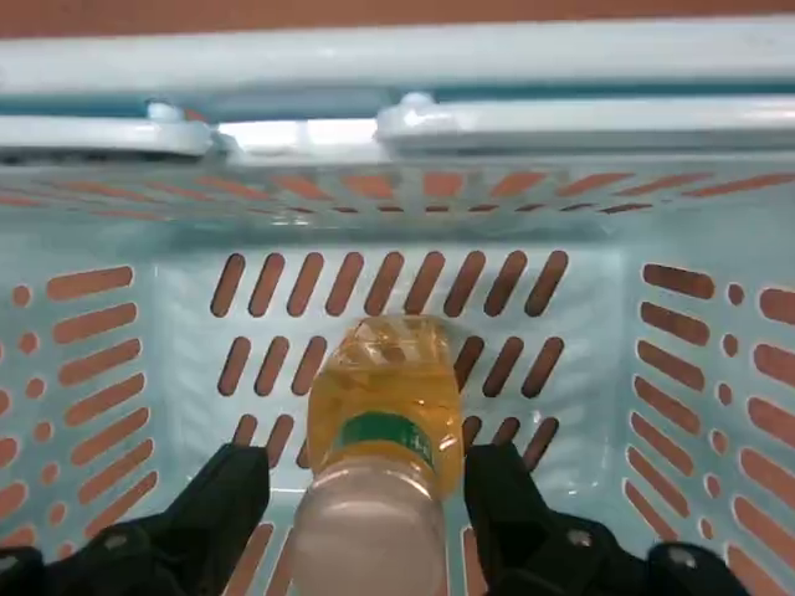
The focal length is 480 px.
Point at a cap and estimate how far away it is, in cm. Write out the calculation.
Position in the image: (368, 533)
Endpoints: (295, 526), (442, 526)
Apparent size = 442 - 295 = 147 px
Real size ≈ 3.7 cm
Distance from the camera = focal length * real size / apparent size = 480 * 3.7 / 147 = 12.1 cm
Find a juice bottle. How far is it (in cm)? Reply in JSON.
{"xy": [385, 447], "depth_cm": 13.7}
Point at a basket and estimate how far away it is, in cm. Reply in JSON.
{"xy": [555, 232], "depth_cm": 25.2}
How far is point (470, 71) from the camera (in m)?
0.075
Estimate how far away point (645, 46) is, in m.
0.072
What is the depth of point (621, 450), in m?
0.258
